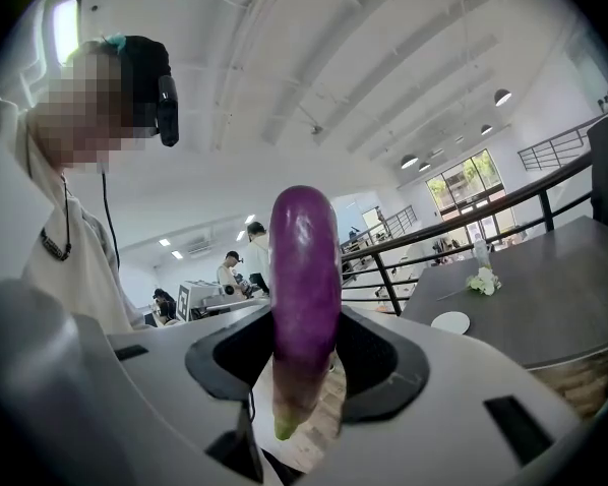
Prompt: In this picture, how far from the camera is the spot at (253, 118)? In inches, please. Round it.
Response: about 82 inches

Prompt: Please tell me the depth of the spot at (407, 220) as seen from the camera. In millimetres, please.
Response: about 5925 millimetres

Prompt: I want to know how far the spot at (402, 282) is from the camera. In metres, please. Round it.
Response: about 1.24 metres

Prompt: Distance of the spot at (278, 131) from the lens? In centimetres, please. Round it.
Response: about 252 centimetres

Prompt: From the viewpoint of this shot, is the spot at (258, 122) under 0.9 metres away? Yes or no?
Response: no

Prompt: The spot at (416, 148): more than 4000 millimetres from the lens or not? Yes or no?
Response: yes

